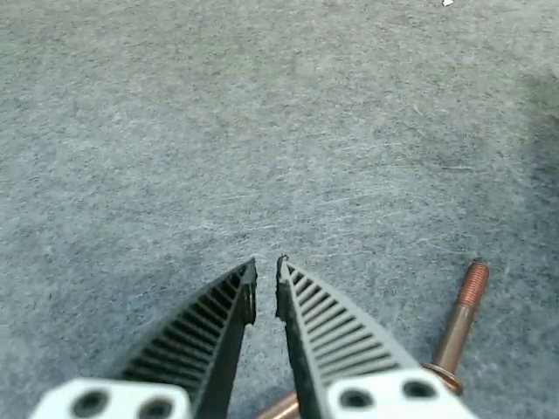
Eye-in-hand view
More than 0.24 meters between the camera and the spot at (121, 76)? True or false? True
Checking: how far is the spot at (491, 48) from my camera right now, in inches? 12.2
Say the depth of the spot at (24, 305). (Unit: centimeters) 20.7
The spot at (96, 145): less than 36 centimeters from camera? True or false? True
